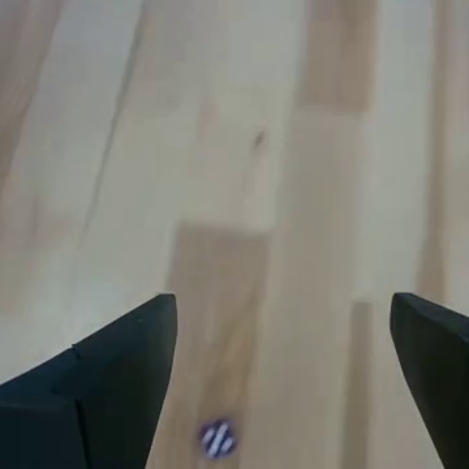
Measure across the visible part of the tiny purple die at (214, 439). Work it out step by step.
Real size ≈ 1.4 cm
Opposite edges: (202, 444), (233, 434)
Apparent size = sqrt((233 - 202)^2 + (444 - 434)^2) = 33 px
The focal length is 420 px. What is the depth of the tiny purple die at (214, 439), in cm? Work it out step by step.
Distance = focal length * real size / apparent size = 420 * 1.4 / 33 = 17.8 cm
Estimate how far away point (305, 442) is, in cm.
18.5
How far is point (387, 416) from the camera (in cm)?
19.0
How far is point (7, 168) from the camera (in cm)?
21.1
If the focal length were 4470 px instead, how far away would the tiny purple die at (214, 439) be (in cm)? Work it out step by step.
Distance = focal length * real size / apparent size = 4470 * 1.4 / 33 = 189.6 cm
